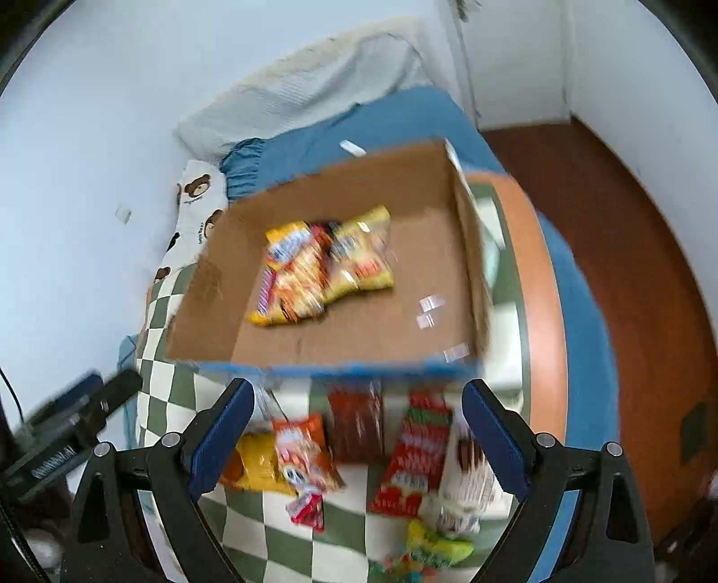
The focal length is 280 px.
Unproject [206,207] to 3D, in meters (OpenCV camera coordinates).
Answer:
(-0.732, -0.469, 1.153)

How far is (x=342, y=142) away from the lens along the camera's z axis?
43.37 inches

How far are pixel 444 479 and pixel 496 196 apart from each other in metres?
0.33

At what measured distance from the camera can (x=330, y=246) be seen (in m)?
0.35

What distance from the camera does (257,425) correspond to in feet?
1.04

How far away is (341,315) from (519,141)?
1.80m

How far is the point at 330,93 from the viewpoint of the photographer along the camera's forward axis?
116.3 centimetres

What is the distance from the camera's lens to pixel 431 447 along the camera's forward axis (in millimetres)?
232

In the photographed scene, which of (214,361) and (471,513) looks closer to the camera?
(471,513)

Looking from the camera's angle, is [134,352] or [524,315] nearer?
[524,315]

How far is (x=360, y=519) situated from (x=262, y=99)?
1.74 meters

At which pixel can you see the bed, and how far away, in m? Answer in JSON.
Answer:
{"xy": [174, 404], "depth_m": 0.388}

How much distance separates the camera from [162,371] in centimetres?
43.1

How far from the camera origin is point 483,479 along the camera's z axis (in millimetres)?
188

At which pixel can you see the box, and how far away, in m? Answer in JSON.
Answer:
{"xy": [224, 251], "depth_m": 0.374}

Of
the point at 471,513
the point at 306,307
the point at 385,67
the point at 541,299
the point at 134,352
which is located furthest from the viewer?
the point at 385,67

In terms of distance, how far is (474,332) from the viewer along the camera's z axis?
250 mm

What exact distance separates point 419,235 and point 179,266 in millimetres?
1149

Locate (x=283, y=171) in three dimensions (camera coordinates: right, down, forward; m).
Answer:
(-0.344, -0.624, 1.164)
